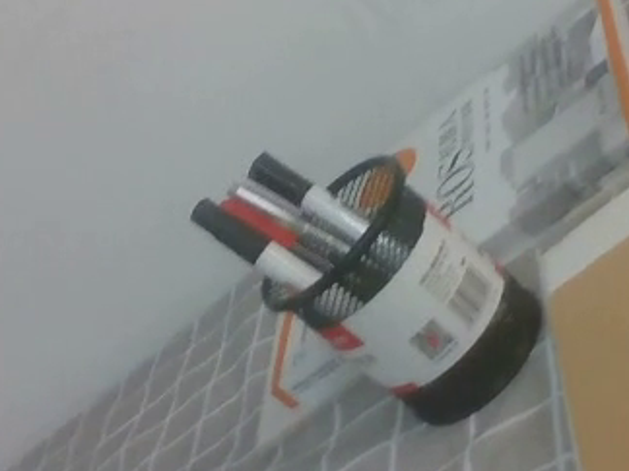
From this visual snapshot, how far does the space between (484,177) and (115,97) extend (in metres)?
0.302

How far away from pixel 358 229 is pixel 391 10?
0.305 m

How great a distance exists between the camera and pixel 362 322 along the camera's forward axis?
51.9 centimetres

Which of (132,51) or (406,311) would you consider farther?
(132,51)

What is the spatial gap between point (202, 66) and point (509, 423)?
40.2 centimetres

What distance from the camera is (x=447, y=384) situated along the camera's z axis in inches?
20.83

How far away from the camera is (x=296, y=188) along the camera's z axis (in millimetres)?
532

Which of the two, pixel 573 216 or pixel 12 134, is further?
pixel 12 134

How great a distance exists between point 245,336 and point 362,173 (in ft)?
0.918

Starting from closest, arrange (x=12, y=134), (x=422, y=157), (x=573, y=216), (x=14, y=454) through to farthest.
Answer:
(x=573, y=216) < (x=422, y=157) < (x=12, y=134) < (x=14, y=454)

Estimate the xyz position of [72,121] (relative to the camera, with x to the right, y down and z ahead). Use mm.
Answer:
(-172, -82, 847)

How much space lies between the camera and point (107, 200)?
88.5cm

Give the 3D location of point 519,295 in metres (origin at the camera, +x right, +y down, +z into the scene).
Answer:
(0.096, 0.028, 0.548)

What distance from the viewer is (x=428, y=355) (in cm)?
52.5

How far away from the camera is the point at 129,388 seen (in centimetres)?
95.3

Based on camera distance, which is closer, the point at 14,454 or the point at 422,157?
the point at 422,157

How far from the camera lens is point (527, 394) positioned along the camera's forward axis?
512 millimetres

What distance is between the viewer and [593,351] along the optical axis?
0.443 meters

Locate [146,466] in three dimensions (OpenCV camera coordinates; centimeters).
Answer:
(-11.4, 15.7, 79.8)

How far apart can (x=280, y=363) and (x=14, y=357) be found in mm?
378

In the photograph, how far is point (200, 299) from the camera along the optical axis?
933mm

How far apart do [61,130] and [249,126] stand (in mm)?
135

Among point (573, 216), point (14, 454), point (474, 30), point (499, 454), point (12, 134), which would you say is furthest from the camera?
point (14, 454)
